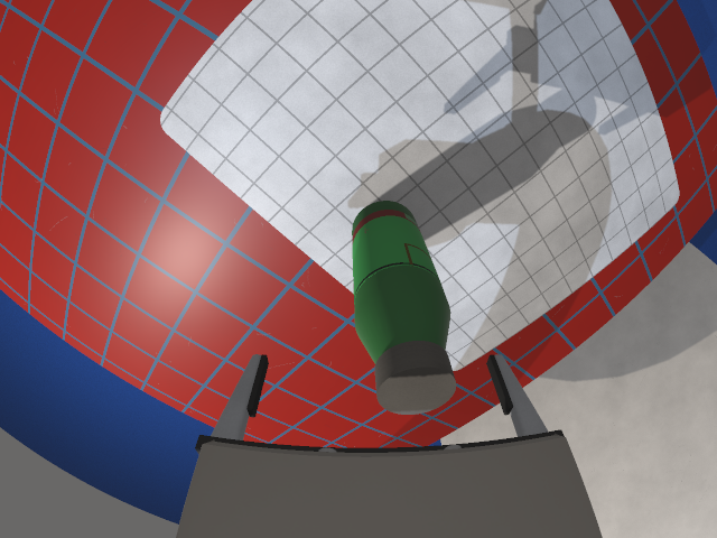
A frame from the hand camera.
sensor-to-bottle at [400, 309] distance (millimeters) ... 135
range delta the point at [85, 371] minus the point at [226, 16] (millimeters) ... 1176
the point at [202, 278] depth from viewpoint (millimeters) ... 249
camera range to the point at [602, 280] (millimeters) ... 264
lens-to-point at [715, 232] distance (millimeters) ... 988
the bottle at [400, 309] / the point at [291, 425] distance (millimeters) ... 294
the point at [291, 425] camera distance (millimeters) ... 362
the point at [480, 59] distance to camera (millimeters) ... 170
